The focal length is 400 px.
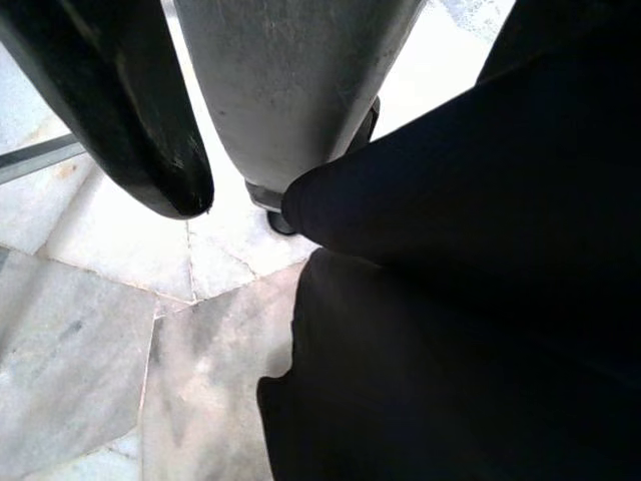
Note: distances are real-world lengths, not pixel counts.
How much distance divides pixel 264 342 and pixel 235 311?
61mm

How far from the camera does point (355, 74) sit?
0.323 ft

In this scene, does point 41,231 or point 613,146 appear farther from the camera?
point 41,231

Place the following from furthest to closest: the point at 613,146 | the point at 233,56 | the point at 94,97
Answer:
the point at 233,56
the point at 94,97
the point at 613,146

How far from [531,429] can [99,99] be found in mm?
95

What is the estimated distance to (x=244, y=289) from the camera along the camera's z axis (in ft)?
1.90

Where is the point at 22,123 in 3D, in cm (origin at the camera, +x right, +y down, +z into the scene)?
(-43.9, -18.6, 58.5)

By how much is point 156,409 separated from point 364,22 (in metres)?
0.60

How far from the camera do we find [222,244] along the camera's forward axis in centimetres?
58.3

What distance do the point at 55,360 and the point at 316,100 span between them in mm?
616

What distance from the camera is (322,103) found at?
0.355ft

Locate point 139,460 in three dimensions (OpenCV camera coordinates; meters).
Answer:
(-0.251, 0.296, 0.552)

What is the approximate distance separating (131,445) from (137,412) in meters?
0.04

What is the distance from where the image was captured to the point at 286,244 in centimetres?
58.5

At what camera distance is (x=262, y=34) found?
0.09 metres

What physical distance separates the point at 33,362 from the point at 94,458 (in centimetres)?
16.0

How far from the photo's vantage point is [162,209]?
0.10m

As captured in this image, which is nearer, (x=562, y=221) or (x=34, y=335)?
(x=562, y=221)

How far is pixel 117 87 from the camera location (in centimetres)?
7.5

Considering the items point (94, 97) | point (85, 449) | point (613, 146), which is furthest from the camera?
point (85, 449)

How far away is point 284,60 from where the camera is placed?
94 millimetres

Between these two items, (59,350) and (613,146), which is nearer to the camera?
(613,146)

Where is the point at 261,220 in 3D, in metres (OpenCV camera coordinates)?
(-0.084, -0.041, 0.588)
